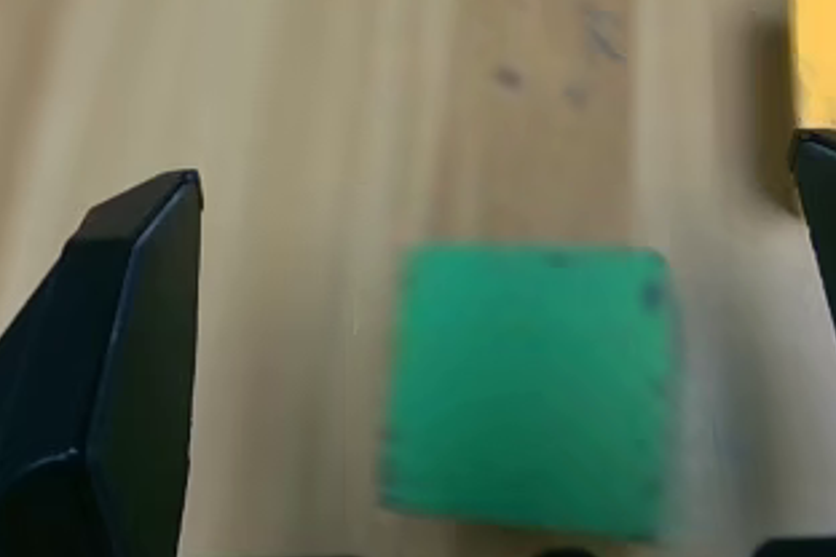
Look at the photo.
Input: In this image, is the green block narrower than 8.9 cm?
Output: yes
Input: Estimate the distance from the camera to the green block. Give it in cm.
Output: 15.0 cm or so.
